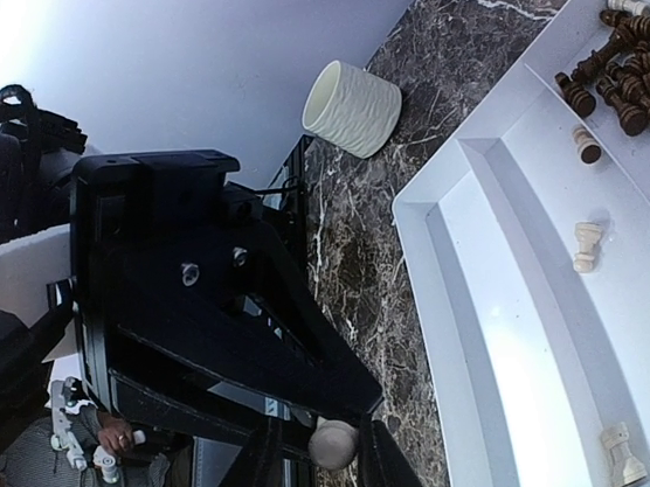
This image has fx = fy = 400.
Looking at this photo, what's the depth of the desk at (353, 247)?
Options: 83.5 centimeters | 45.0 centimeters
45.0 centimeters
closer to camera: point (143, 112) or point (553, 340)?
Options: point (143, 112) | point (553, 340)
point (553, 340)
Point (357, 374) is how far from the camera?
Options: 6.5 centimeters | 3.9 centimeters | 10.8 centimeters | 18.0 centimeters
10.8 centimeters
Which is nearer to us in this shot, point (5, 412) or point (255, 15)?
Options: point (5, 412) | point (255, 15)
point (5, 412)
